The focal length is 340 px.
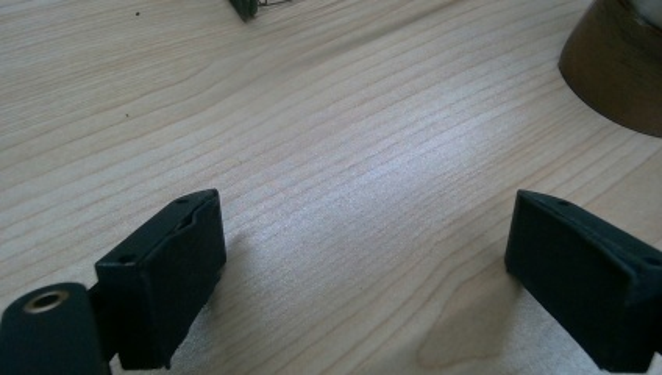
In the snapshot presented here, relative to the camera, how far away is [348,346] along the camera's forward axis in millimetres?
90

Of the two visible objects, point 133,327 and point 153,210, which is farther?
point 153,210

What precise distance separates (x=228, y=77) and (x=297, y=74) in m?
0.028

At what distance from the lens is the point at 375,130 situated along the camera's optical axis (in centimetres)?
12.4

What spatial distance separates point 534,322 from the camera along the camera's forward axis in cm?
9.3

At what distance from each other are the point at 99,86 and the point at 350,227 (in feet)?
0.379

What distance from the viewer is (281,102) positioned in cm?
13.0

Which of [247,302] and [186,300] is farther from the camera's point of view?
[247,302]

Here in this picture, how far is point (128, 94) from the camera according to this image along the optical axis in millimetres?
132

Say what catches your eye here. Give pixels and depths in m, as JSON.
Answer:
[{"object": "silver metal cup", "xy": [615, 63], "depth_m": 0.115}]

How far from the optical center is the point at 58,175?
11.5cm

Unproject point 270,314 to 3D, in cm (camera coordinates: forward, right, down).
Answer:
(9.4, -1.7, 3.5)

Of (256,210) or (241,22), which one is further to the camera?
(241,22)

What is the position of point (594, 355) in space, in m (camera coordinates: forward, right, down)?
(0.064, 0.050, 0.032)

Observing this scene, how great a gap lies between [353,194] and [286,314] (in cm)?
4.2

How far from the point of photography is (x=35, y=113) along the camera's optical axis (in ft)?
0.421

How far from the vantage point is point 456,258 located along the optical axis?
0.333 ft

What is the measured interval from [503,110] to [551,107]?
0.019 meters
